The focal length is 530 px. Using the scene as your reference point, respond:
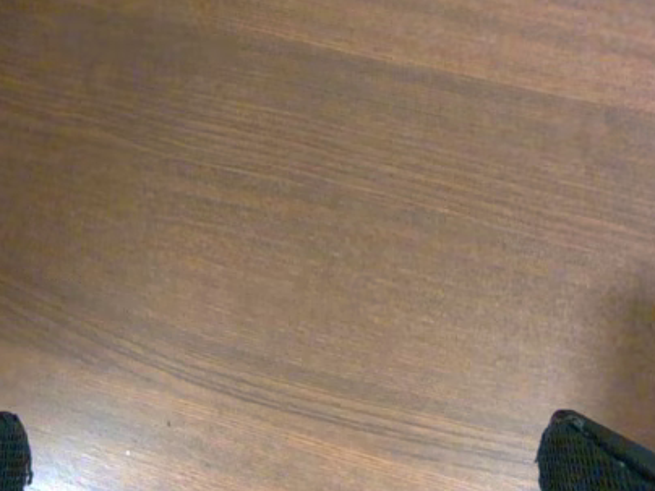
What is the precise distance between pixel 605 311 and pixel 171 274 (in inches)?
12.26

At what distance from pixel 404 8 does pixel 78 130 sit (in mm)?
269

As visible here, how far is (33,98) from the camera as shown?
1.345ft

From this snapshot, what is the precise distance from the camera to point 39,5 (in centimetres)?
41.6

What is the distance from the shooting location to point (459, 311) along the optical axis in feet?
1.246

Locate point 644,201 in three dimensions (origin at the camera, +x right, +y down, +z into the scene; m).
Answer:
(0.220, -0.030, 0.380)

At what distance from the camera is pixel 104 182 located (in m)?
0.401

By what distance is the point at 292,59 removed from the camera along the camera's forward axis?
401mm

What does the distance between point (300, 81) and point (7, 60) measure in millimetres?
244

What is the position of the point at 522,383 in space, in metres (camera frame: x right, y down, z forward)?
(0.135, 0.096, 0.374)

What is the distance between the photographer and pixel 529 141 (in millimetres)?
387

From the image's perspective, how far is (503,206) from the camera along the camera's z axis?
38.4cm

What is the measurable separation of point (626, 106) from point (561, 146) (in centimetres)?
5.3

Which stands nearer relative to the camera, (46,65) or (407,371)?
(407,371)

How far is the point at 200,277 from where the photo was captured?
1.282 ft

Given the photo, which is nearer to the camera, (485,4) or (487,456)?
(487,456)

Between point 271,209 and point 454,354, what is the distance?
0.168 metres

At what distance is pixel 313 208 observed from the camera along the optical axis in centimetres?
39.1

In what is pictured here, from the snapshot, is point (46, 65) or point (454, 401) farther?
point (46, 65)

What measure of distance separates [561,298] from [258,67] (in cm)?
27.8

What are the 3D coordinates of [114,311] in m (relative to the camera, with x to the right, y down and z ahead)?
(-0.163, 0.051, 0.392)
